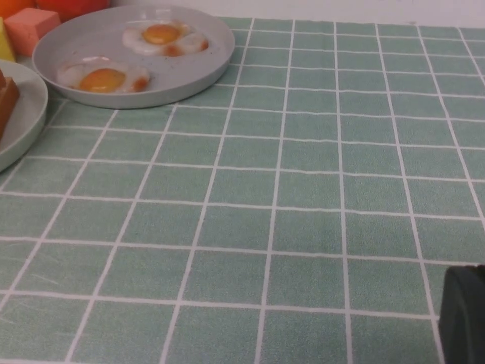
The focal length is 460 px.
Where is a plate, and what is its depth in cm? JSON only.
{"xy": [86, 37], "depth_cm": 47.5}
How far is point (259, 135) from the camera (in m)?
0.377
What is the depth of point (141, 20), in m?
0.504
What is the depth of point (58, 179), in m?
0.331
